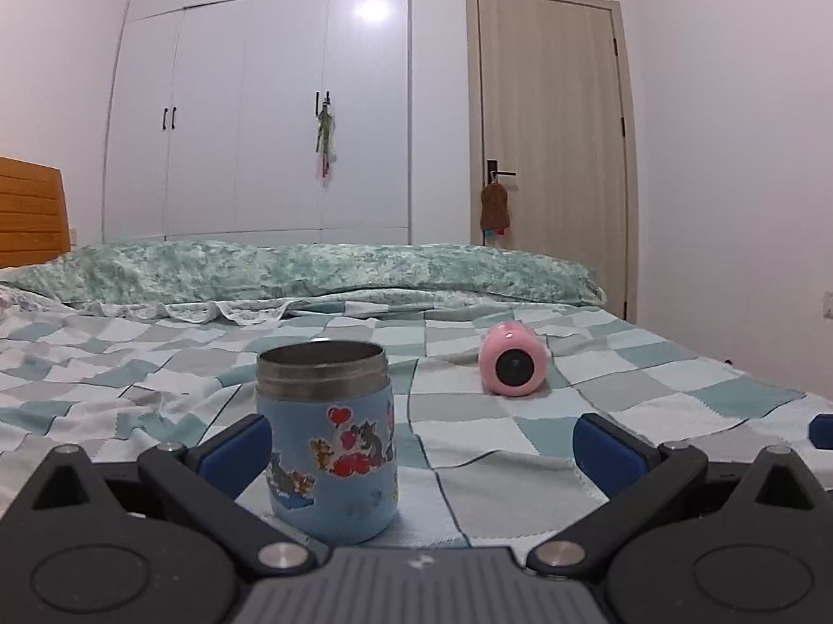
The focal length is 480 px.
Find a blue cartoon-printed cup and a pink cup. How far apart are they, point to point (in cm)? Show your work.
Blue cartoon-printed cup: at (325, 397), depth ≈ 23.7 cm
Pink cup: at (512, 354), depth ≈ 53.7 cm
Offset across the image ≈ 15.3 cm
Depth offset = 53.7 - 23.7 = 30.0 cm
Distance = sqrt(offset across the image^2 + depth offset^2) = sqrt(15.3^2 + 30.0^2) = 33.7 cm
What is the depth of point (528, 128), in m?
2.274
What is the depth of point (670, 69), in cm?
193.8
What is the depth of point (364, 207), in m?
2.258
